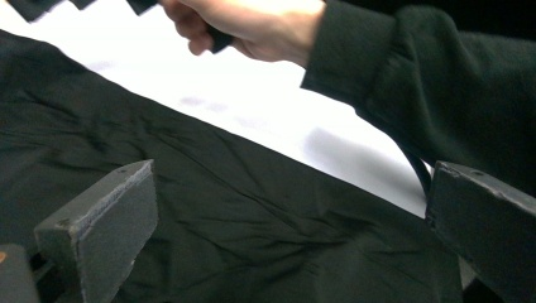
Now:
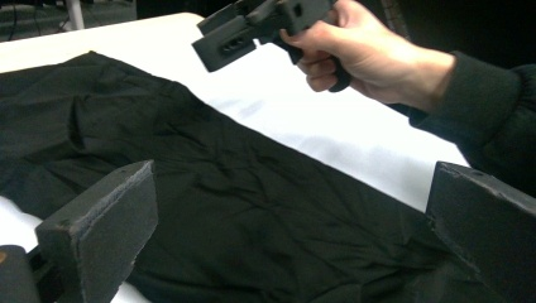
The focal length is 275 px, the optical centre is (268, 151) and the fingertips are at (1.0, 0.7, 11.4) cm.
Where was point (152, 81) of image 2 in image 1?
[7, 40]
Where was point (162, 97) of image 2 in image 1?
[19, 60]
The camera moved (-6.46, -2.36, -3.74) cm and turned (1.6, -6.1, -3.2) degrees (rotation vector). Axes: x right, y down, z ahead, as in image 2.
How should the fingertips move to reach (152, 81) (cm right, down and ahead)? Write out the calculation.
Match in image 1: (7, 40)
Lens distortion: small
Corrected for the turn = (7, 40) rotated by (-1.6, 6.1, 3.2) degrees = (66, 46)
Parallax in x = 66 - 152 = -86 px
Pixels from centre = 66 - 268 = -202 px
Depth = (focal length × move right - pixels from centre × move ahead) / parallax = (275 × (-6.46) - (-202) × (-3.74)) / (-86) = (-1776.5 - 755.48) / (-86) = -2531.98 / (-86) = 29.4 cm
Right of the camera = (x - centre x) × depth / focal length = (152 - 268) × 29.4 / 275 = -12.4 cm
Down from the camera = (y - centre y) × depth / focal length = (81 - 151) × 29.4 / 275 = -7.5 cm
Offset = (right, down, depth) - fingertips = (-12.4, -7.5, 29.4) - (1.0, 0.7, 11.4) = (-13.4, -8.2, 18.0) cm
Between the fingers? no
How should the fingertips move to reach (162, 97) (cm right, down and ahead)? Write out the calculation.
Match in image 1: (19, 60)
Lens distortion: small
Corrected for the turn = (19, 60) rotated by (-1.6, 6.1, 3.2) degrees = (74, 64)
Parallax in x = 74 - 162 = -88 px
Pixels from centre = 74 - 268 = -194 px
Depth = (focal length × move right - pixels from centre × move ahead) / parallax = (275 × (-6.46) - (-194) × (-3.74)) / (-88) = (-1776.5 - 725.56) / (-88) = -2502.06 / (-88) = 28.4 cm
Right of the camera = (x - centre x) × depth / focal length = (162 - 268) × 28.4 / 275 = -10.9 cm
Down from the camera = (y - centre y) × depth / focal length = (97 - 151) × 28.4 / 275 = -5.6 cm
Offset = (right, down, depth) - fingertips = (-10.9, -5.6, 28.4) - (1.0, 0.7, 11.4) = (-11.9, -6.3, 17.0) cm
Between the fingers? no
